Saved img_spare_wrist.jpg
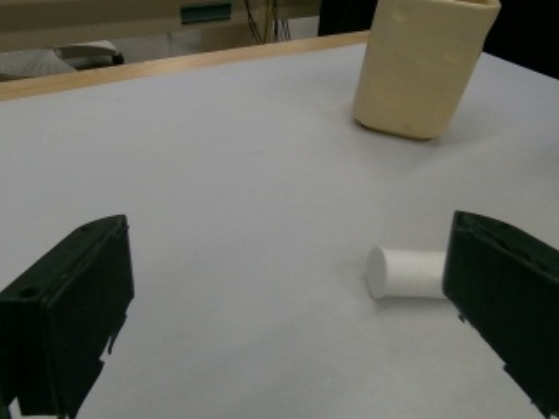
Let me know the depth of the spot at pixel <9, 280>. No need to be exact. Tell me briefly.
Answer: About 187 mm.
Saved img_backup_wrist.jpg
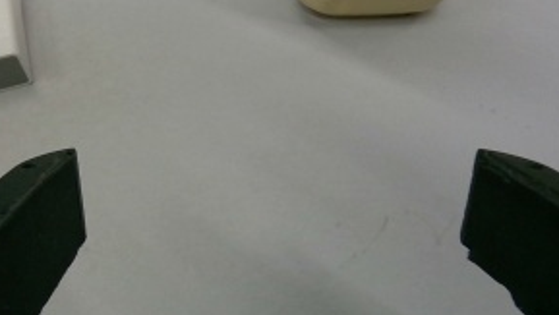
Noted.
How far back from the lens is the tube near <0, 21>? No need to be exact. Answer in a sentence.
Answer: The camera is 182 mm from the tube near <0, 21>.
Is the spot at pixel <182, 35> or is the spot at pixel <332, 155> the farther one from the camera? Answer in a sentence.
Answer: The spot at pixel <182, 35>, it's more distant.
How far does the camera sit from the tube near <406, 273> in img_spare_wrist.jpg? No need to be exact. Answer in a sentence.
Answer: It's roughly 194 mm from the lens.
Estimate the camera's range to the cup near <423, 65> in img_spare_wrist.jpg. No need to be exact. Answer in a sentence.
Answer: I'd say 295 mm.
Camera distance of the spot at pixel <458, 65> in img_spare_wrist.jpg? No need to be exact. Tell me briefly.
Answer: Close to 290 mm.
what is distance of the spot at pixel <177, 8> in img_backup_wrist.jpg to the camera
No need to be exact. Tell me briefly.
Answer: 230 mm, roughly.
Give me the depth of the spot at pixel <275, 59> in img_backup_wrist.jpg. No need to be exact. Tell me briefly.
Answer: Somewhere near 208 mm.
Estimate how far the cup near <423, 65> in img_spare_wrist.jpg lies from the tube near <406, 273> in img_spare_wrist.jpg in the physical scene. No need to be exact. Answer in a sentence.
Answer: That's roughly 179 mm.
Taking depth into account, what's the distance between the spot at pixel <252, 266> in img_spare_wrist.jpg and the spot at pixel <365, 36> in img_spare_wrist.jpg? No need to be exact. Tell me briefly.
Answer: 518 mm
